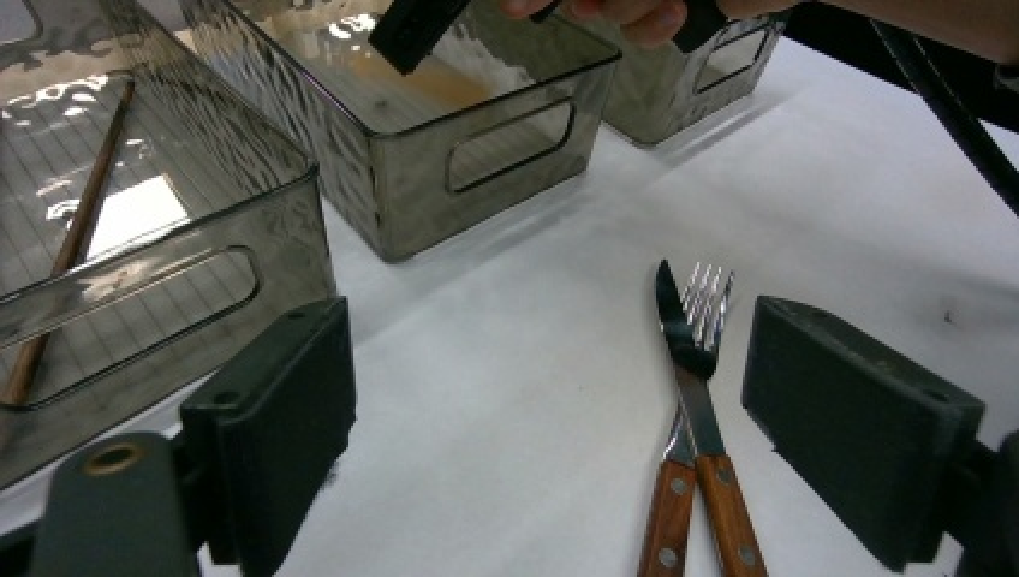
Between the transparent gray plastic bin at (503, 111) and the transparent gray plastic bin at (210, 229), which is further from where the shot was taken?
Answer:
the transparent gray plastic bin at (503, 111)
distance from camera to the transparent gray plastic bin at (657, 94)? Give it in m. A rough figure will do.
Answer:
0.32 metres
